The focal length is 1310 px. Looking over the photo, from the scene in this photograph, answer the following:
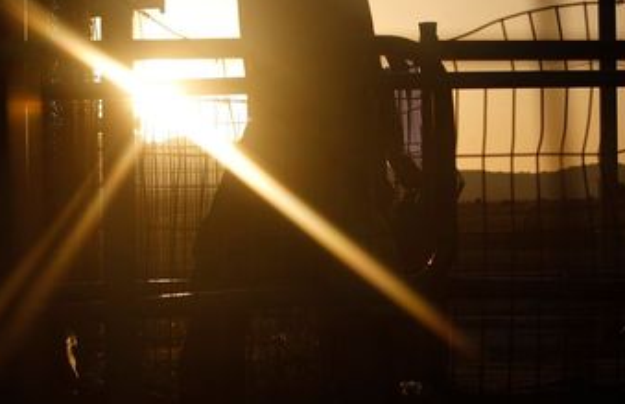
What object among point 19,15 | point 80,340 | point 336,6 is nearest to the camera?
point 19,15

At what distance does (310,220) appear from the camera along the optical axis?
137 inches

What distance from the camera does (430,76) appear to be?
309 cm

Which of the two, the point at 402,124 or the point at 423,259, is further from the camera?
the point at 402,124

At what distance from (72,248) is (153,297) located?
37 centimetres

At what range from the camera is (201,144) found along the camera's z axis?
3983 mm

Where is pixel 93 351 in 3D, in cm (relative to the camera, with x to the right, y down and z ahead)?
(-102, 69, 627)

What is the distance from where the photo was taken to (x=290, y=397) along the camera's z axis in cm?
385

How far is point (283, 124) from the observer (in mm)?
4044

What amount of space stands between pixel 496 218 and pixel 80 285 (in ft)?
6.41

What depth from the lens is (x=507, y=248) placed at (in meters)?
4.92

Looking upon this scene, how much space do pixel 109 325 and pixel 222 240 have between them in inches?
46.0

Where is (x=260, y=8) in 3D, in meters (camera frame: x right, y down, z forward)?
(-0.17, -0.63, 4.27)

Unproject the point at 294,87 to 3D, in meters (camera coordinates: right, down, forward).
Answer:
(-0.06, -0.35, 4.01)

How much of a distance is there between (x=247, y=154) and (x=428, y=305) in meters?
1.33

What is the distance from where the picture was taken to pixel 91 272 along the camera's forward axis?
5.59 metres

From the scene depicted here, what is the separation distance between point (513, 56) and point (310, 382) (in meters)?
1.47

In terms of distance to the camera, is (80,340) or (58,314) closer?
(58,314)

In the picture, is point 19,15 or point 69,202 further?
point 69,202

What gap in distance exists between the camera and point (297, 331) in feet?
16.8

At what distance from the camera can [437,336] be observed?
10.7 feet

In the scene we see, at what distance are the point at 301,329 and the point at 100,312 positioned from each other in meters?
2.08

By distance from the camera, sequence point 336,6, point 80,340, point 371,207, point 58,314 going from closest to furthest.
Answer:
point 58,314, point 371,207, point 336,6, point 80,340
